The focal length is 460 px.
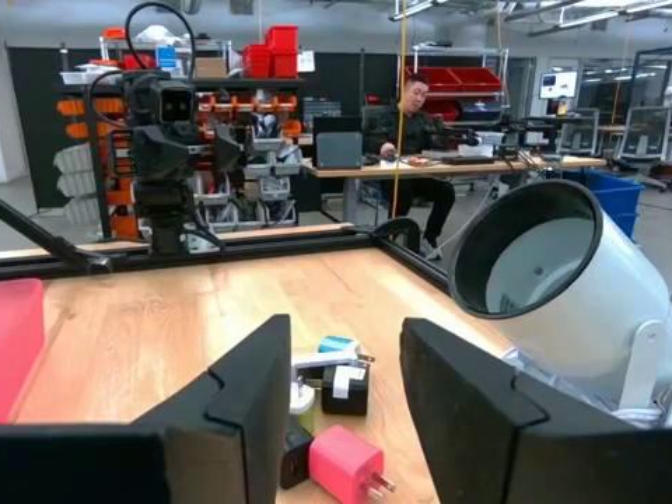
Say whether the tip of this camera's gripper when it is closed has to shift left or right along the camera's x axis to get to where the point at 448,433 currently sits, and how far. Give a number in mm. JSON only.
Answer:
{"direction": "right", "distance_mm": 18}

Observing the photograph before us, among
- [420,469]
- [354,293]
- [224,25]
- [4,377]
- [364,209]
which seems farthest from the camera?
[224,25]

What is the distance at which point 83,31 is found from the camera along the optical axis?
12.986 feet

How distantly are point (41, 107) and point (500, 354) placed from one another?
4.05 metres

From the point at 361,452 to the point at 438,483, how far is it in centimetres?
22.2

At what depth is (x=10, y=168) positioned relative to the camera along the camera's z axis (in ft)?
13.62

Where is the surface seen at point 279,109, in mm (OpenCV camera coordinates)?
(-283, -698, 2212)

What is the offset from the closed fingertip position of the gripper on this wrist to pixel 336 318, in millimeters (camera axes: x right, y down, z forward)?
(-2, 61, 436)

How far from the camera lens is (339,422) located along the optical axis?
14.39 inches

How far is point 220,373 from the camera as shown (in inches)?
2.85

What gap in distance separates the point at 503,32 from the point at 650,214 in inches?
94.20

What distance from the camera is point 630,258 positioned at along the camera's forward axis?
0.28 m

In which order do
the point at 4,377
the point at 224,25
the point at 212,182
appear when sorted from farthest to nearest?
1. the point at 224,25
2. the point at 212,182
3. the point at 4,377

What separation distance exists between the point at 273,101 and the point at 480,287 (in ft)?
6.69

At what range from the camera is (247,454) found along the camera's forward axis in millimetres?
60

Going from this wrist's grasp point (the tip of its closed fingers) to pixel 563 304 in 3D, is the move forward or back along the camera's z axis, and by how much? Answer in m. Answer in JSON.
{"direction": "forward", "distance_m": 0.158}

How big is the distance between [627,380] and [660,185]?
6.07 m

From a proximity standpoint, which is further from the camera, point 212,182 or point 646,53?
point 646,53

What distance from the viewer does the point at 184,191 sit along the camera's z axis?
68.6 cm

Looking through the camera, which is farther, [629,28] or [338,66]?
[629,28]

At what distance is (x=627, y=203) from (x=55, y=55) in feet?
13.75

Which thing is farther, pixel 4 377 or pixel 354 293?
pixel 354 293

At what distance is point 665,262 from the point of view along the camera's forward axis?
3190 mm

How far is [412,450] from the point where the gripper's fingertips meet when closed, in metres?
0.27

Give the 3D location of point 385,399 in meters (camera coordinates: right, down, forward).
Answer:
(0.042, 0.128, 0.395)

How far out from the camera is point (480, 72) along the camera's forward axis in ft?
15.34

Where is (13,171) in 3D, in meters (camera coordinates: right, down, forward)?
(-3.171, -0.792, 4.178)
